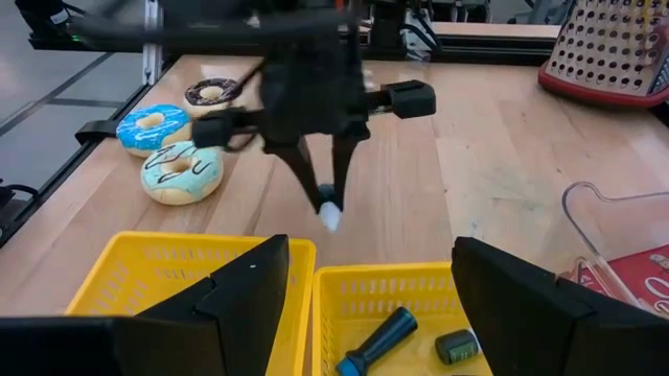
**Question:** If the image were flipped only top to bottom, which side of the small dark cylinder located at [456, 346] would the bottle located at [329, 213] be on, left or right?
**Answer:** left

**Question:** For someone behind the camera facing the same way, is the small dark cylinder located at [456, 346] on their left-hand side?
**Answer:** no

